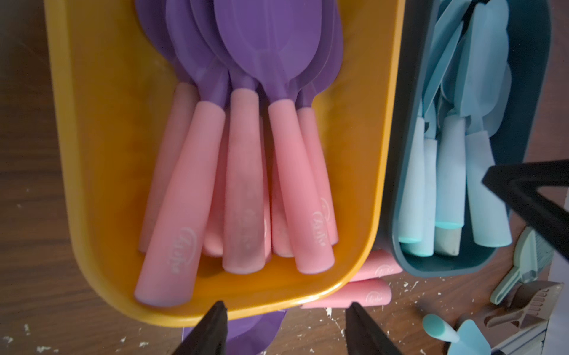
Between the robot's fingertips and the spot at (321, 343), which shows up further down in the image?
The spot at (321, 343)
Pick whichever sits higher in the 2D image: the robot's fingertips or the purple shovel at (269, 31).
The purple shovel at (269, 31)
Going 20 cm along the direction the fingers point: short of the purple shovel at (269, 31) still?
No
